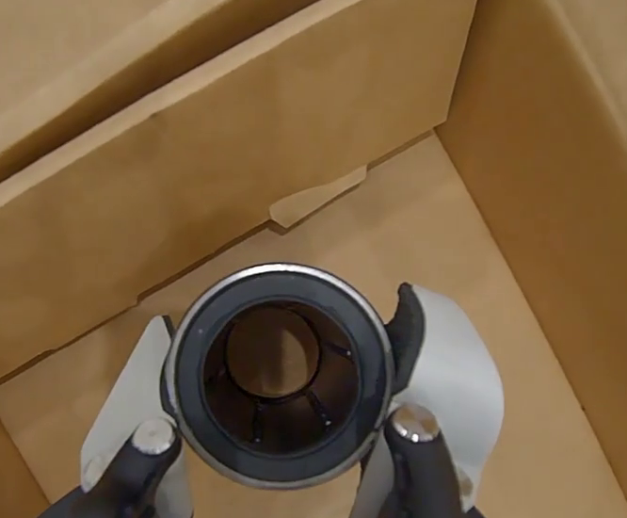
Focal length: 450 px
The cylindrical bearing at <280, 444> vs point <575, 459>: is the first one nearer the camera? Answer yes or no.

yes

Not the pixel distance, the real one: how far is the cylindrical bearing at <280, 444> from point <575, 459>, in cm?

13.2

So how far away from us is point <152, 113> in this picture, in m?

0.103

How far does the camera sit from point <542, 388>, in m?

0.170

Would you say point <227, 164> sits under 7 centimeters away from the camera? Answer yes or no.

no

